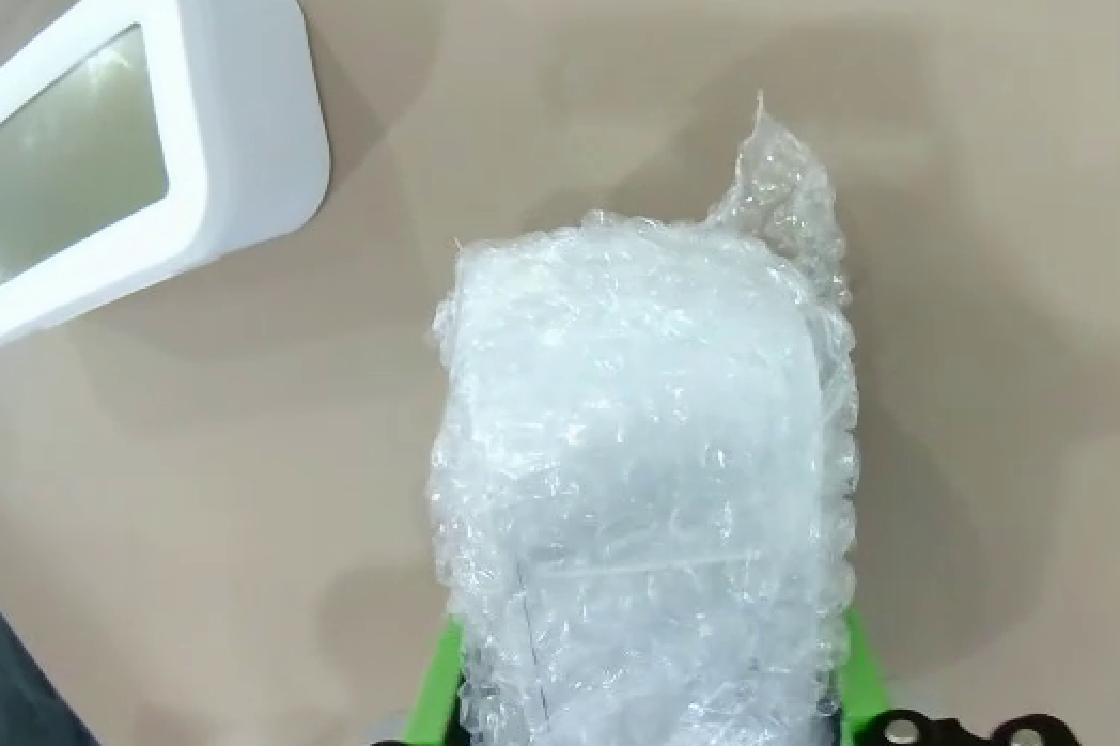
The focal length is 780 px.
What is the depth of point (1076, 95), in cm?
13.9
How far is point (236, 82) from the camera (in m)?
0.137
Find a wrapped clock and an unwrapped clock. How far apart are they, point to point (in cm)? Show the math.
Wrapped clock: pixel (640, 518), depth: about 10.2 cm
Unwrapped clock: pixel (114, 144), depth: about 13.5 cm
Difference across the image: about 13.7 cm
Depth difference = 13.5 - 10.2 = 3.3 cm
Straight-line distance = sqrt(difference across the image^2 + depth difference^2) = sqrt(13.7^2 + 3.3^2) = 14.1 cm
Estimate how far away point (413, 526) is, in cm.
21.0
